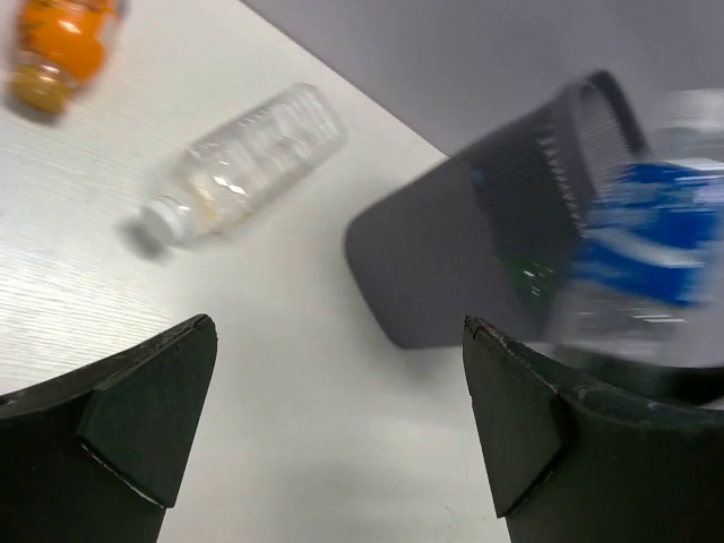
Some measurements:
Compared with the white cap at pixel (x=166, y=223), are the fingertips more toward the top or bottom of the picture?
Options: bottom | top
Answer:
bottom
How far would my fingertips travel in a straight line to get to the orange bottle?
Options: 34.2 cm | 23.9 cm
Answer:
34.2 cm
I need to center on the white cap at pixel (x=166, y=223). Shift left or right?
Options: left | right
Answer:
left
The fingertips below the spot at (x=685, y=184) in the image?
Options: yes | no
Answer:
yes
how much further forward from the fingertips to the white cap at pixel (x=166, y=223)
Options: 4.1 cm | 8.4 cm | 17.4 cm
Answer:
17.4 cm
